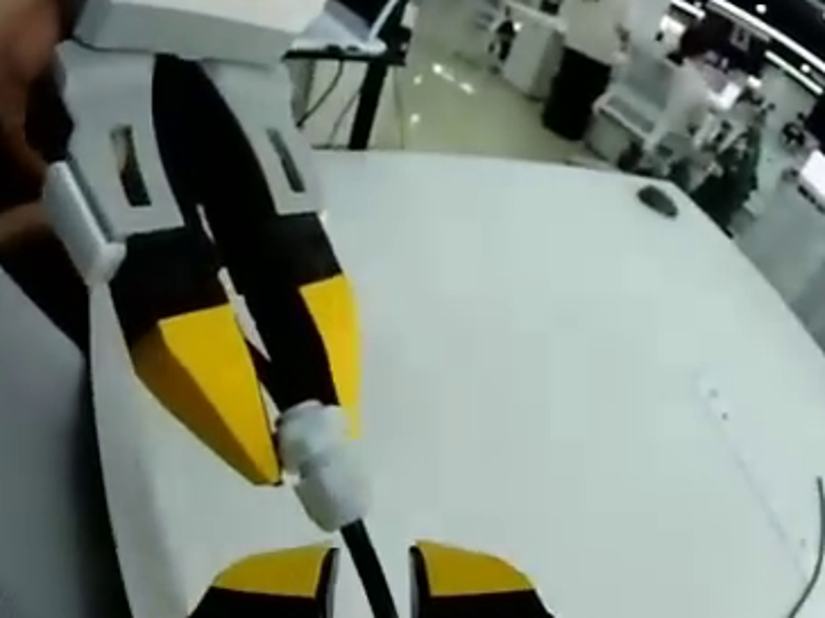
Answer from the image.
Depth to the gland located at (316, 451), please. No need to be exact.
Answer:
Its depth is about 4 inches.
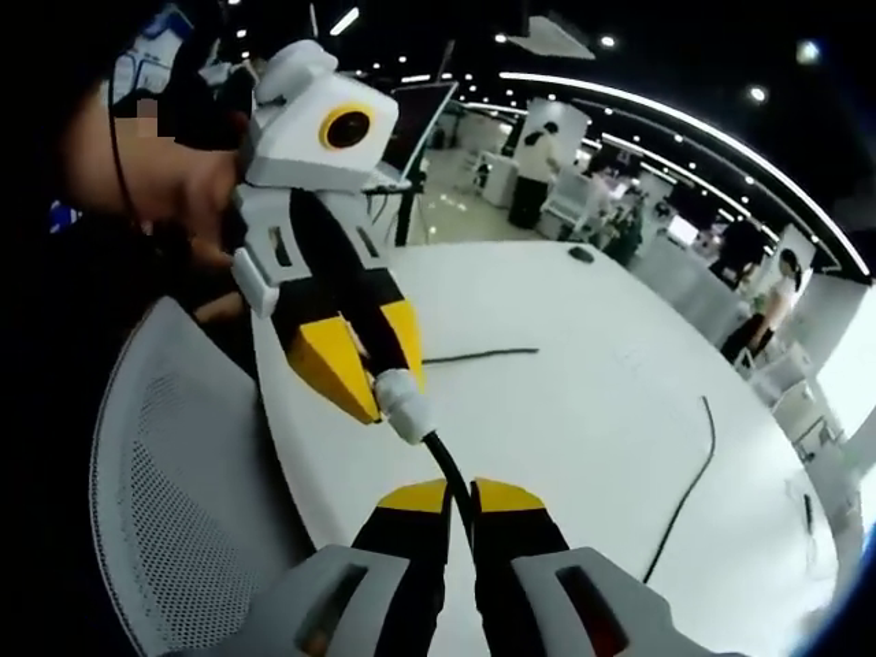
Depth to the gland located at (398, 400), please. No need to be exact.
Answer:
Its depth is about 4 inches.
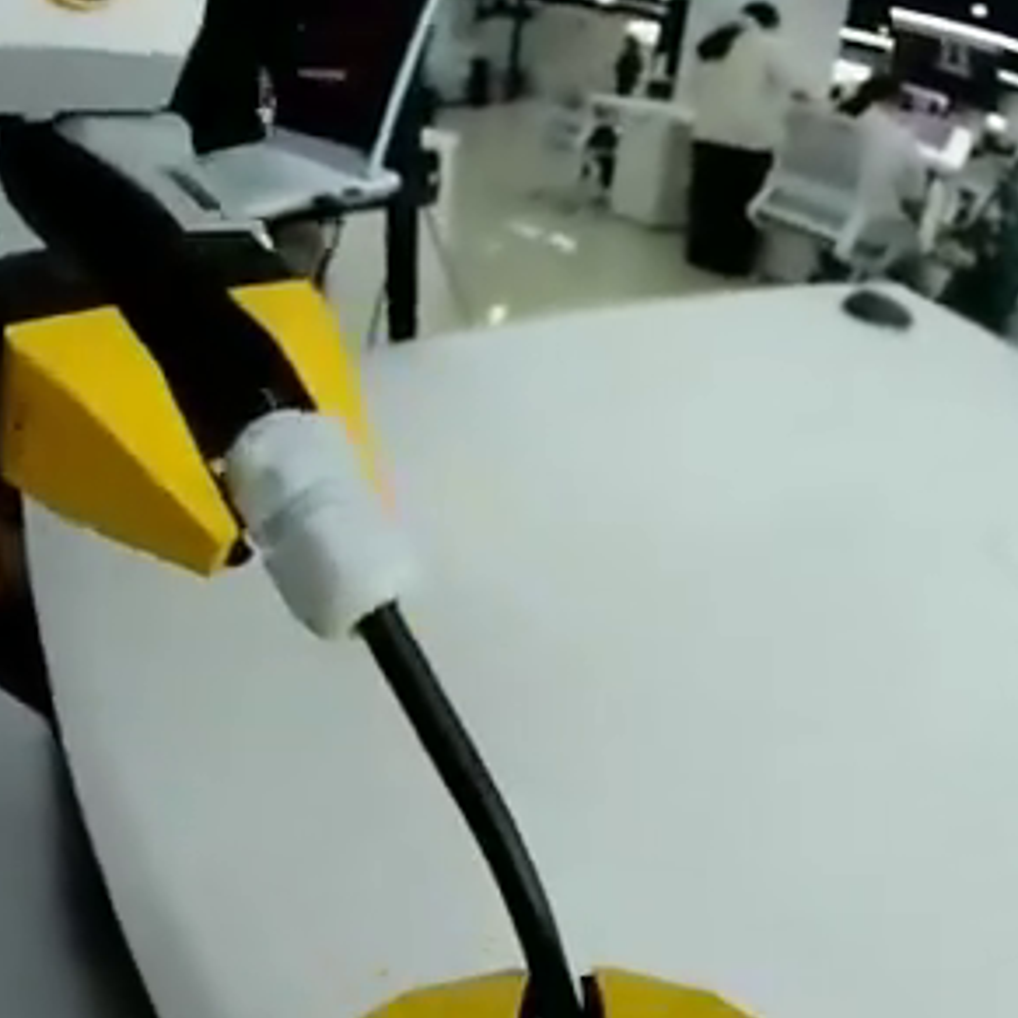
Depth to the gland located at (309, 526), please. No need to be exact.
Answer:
Its depth is about 4 inches.
